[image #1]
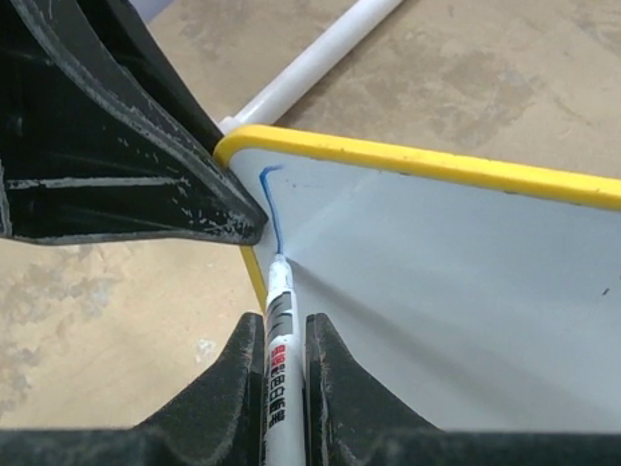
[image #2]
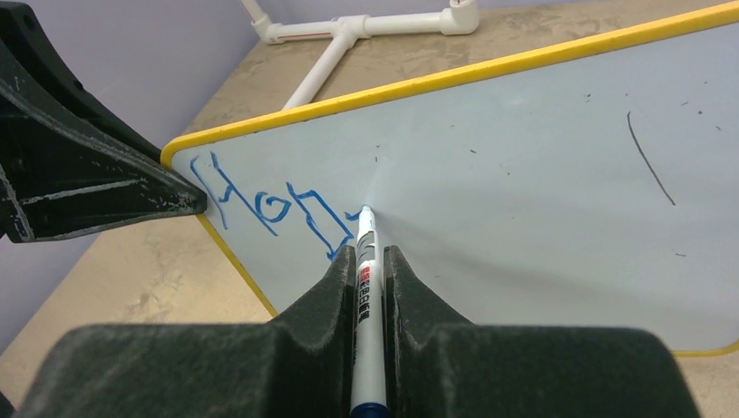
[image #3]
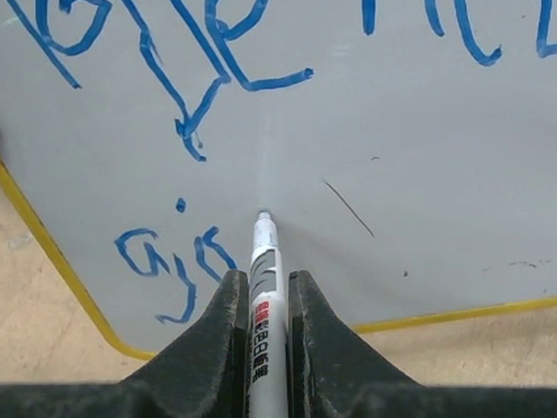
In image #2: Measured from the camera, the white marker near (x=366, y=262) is thirteen centimetres away.
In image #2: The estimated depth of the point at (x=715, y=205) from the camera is seventeen centimetres.
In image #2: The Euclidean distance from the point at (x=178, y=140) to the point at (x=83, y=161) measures four centimetres.
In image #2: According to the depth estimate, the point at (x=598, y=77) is fourteen centimetres from the camera.
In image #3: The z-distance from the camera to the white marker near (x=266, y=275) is fifteen centimetres.
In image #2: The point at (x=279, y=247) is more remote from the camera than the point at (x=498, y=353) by twenty centimetres.
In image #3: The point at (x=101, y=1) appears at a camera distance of sixteen centimetres.
